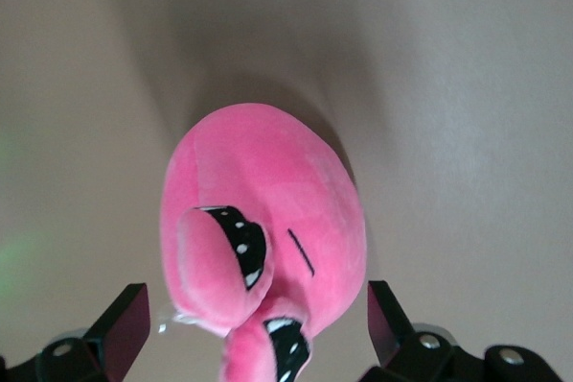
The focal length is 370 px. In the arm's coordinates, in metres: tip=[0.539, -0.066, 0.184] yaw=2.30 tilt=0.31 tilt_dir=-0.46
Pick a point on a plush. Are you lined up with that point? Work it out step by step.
Plush: pixel (264, 233)
Spot straight below the gripper: (291, 232)
Offset right in the picture ≈ -0.010 m
Offset up in the picture ≈ 0.007 m
Picture right, in the arm's axes = (cos(yaw), sin(yaw)) = (cos(2.30), sin(2.30)) = (-0.666, 0.746)
Picture up, in the arm's axes = (-sin(yaw), cos(yaw)) = (-0.746, -0.666)
Move = offset right * picture right + offset up * picture up = -0.010 * (-0.666, 0.746) + 0.007 * (-0.746, -0.666) = (0.001, -0.012) m
New position = tip + move = (0.539, -0.066) + (0.001, -0.012) = (0.540, -0.078) m
Length of the move = sqrt(0.001^2 + (-0.012)^2) = 0.012 m
Lined up (within 0.02 m)? 0.012 < 0.02, so yes
